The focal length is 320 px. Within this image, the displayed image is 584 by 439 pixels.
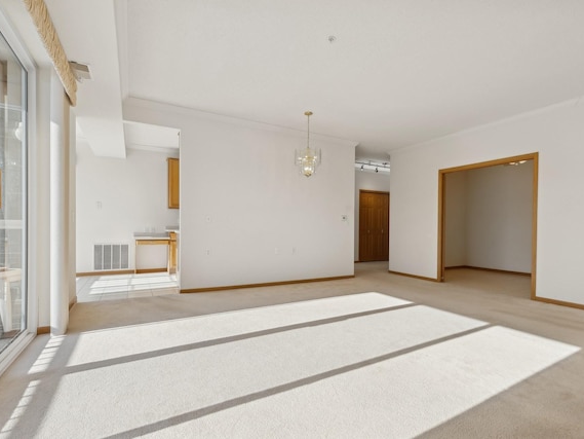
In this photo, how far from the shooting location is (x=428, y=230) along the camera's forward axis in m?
6.53

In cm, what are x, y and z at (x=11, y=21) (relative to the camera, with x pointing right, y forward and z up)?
(-215, 254, 152)

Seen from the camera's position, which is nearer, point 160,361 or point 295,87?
point 160,361

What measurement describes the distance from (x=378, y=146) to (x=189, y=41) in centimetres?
494

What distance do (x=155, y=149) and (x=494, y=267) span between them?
8497 millimetres

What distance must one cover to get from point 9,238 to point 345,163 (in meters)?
5.41

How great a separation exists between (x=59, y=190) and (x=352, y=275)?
5219mm

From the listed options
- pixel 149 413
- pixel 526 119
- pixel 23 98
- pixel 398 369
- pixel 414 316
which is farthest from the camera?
pixel 526 119

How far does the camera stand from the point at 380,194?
33.2 feet

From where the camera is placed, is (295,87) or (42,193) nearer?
(42,193)

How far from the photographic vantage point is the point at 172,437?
1693mm

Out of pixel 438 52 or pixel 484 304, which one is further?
pixel 484 304

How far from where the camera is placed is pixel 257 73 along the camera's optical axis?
3775 millimetres

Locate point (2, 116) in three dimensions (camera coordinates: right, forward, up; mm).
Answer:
(-2330, 2662, 827)

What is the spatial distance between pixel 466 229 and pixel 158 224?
778 cm

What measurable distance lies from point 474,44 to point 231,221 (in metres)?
4.06

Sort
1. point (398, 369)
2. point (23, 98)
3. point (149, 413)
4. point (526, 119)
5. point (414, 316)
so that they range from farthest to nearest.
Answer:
point (526, 119) → point (414, 316) → point (23, 98) → point (398, 369) → point (149, 413)

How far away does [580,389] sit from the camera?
2157mm

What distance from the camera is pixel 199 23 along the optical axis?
287cm

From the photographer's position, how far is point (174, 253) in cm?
671

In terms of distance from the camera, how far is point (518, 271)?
7360 mm

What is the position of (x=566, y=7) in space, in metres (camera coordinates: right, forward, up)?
(2.16, 2.50, 1.67)

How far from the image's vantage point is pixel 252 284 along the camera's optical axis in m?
5.67
